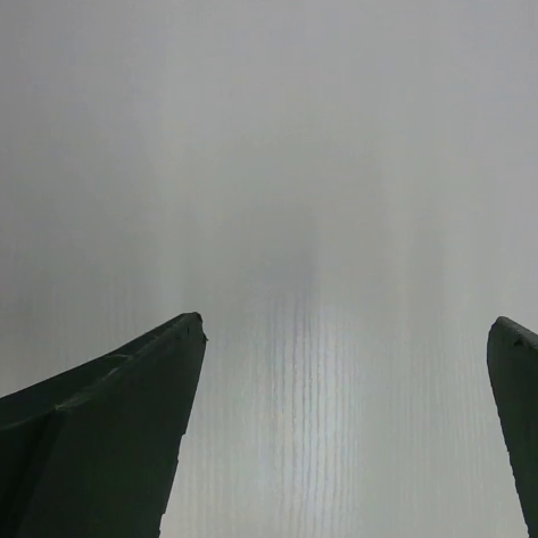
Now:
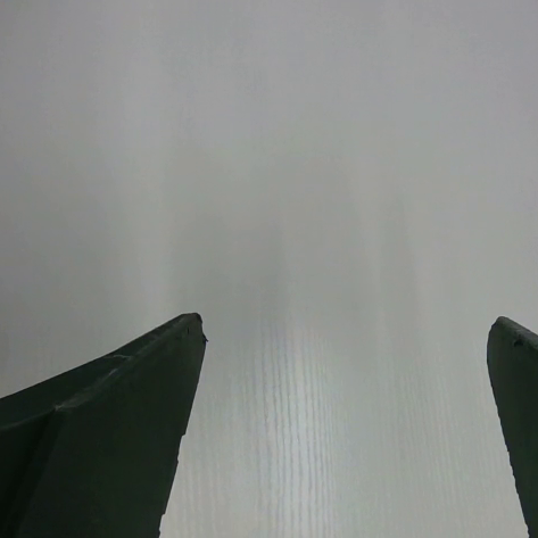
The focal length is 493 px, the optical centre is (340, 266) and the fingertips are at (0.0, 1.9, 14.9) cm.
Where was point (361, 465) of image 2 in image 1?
[388, 472]
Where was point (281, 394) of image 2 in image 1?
[310, 393]
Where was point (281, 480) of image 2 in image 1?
[305, 484]
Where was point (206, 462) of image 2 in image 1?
[228, 461]
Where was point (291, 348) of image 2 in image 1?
[321, 345]
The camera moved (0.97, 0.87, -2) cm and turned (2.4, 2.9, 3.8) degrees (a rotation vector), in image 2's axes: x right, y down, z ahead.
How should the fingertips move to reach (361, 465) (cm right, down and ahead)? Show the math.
Same point in image 1: (388, 472)
Lens distortion: small
Corrected for the turn = (388, 472) rotated by (-2.4, -2.9, -3.8) degrees = (378, 493)
Parallax in y = 493 − 465 = 28 px
Pixels from centre = 493 − 266 = 227 px
Depth = (focal length × move down − pixels from centre × move ahead) / parallax = (493 × 0.87 − 227 × (-2)) / 28 = (428.91 − (-454)) / 28 = 882.91 / 28 = 31.5 cm
Right of the camera = (x − centre x) × depth / focal length = (361 − 340) × 31.5 / 493 = 1.3 cm
Down from the camera = (y − centre y) × depth / focal length = (465 − 266) × 31.5 / 493 = 12.7 cm
Offset = (right, down, depth) − fingertips = (1.3, 12.7, 31.5) − (0.0, 1.9, 14.9) = (1.3, 10.8, 16.6) cm
Between the fingers? no
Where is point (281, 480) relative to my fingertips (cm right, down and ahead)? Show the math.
Same point in image 1: (305, 484)
Lens distortion: small
Corrected for the turn = (305, 484) rotated by (-2.4, -2.9, -3.8) degrees = (294, 513)
Parallax in y = 513 − 480 = 33 px
Pixels from centre = 513 − 266 = 247 px
Depth = (focal length × move down − pixels from centre × move ahead) / parallax = (493 × 0.87 − 247 × (-2)) / 33 = (428.91 − (-494)) / 33 = 922.91 / 33 = 28.0 cm
Right of the camera ≈ -3.4 cm
Down from the camera ≈ 12.3 cm
Offset = (right, down, depth) − fingertips = (-3.4, 12.3, 28.0) − (0.0, 1.9, 14.9) = (-3.4, 10.4, 13.1) cm
Between the fingers? no
